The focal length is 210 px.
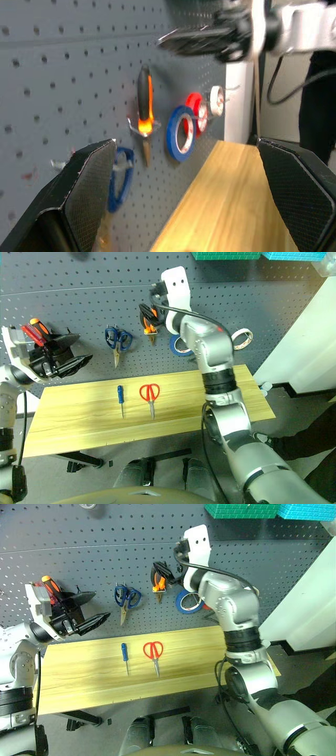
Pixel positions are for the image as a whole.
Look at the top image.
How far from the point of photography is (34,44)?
183 millimetres

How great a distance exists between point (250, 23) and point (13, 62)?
26.4cm

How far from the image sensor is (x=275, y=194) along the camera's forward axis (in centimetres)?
9.0

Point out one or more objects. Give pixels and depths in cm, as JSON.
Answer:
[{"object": "red-orange roll", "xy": [195, 111], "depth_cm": 48.0}]

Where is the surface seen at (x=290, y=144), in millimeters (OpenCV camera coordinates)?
(51, 7, 86)

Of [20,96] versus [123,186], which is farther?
[123,186]

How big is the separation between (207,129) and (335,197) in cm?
60.8

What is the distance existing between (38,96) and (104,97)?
8.4 centimetres

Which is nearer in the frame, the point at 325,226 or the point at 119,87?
the point at 325,226

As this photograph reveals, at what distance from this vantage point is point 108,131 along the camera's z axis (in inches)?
10.98

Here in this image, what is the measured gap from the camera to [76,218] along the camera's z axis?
0.210 ft

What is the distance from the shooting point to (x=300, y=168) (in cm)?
7.2

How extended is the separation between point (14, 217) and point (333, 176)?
0.797ft

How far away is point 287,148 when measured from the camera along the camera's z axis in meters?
0.081

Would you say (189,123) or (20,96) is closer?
(20,96)

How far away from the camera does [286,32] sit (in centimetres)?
27.3

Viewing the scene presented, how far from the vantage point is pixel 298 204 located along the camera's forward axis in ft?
0.237

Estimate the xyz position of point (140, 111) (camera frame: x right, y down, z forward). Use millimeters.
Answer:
(-38, -24, 293)
